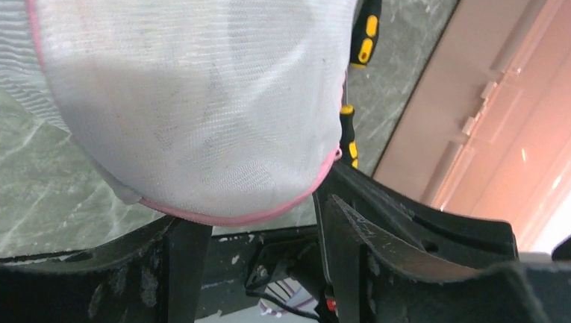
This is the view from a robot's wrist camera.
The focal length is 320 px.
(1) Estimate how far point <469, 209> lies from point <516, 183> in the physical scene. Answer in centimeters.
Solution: 5.9 cm
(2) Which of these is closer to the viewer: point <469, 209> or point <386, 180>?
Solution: point <469, 209>
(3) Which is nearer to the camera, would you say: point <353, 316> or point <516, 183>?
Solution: point <353, 316>
